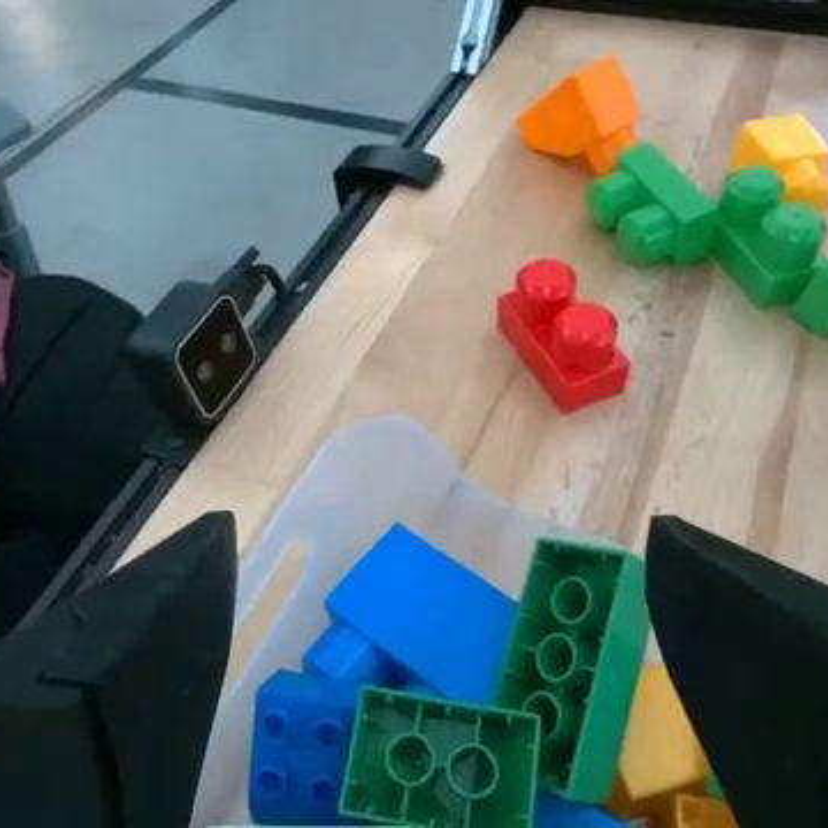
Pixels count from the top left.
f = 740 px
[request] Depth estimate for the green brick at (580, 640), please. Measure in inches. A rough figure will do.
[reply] Roughly 8 in.
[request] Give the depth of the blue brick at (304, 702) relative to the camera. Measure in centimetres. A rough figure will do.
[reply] Depth: 21 cm.
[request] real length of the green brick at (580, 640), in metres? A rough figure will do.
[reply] It comes to about 0.06 m.
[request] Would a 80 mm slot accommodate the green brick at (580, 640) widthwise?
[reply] yep
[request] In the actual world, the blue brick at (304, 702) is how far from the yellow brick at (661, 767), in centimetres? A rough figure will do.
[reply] Looks like 10 cm.
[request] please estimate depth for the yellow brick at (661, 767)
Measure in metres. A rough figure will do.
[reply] Somewhere near 0.20 m.
